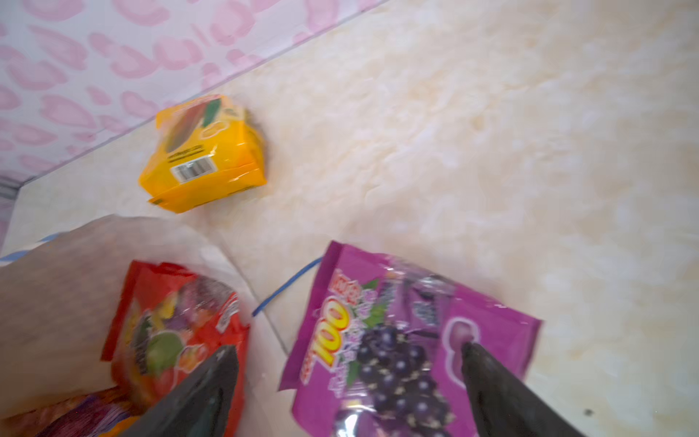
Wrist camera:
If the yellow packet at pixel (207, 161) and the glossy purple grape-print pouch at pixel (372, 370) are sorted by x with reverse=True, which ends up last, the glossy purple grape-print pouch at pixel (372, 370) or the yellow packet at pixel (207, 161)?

the yellow packet

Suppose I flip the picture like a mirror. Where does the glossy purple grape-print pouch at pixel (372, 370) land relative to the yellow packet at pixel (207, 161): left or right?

left

